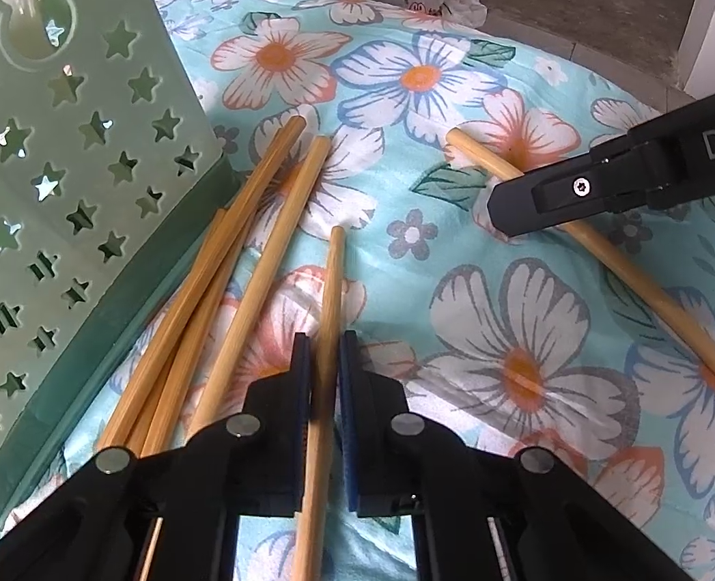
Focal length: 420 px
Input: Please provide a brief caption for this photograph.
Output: Robotic grippers handling wooden sticks on floral fabric
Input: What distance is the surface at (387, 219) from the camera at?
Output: Approximately 0.141 meters.
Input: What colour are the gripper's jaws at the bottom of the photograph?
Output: The gripper's jaws are black.
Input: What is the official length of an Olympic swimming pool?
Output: 50 metres
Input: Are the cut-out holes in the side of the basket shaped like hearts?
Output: No, they are star-shaped.
